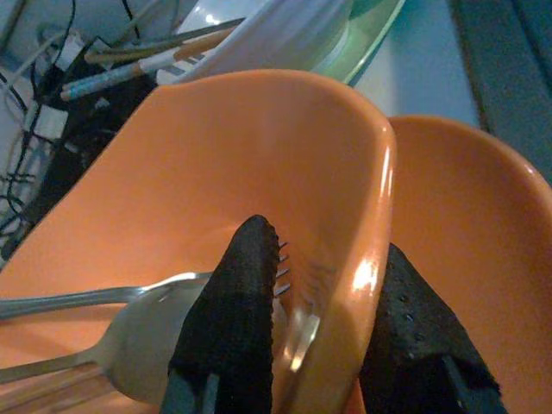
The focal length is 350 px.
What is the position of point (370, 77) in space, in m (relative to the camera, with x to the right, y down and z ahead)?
(0.051, -0.071, 0.191)

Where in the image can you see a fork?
(283, 290)

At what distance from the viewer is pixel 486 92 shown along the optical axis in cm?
13.8

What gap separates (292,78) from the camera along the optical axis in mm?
108

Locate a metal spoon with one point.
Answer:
[137,332]

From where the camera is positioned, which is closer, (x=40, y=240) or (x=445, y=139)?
(x=445, y=139)

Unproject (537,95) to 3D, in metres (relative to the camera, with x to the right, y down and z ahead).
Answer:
(0.093, -0.040, 0.124)

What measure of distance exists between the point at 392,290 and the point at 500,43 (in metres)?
0.14

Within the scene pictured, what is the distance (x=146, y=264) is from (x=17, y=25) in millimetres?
547

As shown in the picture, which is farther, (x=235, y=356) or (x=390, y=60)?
(x=390, y=60)

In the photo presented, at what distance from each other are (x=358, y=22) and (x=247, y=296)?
185 millimetres

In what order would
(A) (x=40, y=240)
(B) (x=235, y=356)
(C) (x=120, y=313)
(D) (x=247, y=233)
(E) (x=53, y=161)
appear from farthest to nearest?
(E) (x=53, y=161) > (A) (x=40, y=240) > (C) (x=120, y=313) > (D) (x=247, y=233) > (B) (x=235, y=356)

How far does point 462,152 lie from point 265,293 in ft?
0.23

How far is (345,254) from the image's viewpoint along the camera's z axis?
70 mm

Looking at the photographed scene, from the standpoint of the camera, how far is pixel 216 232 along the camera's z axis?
0.17 meters

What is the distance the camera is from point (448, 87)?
153mm

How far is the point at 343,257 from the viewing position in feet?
0.23

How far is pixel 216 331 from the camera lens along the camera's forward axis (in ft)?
0.21

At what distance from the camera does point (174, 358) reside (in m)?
0.06
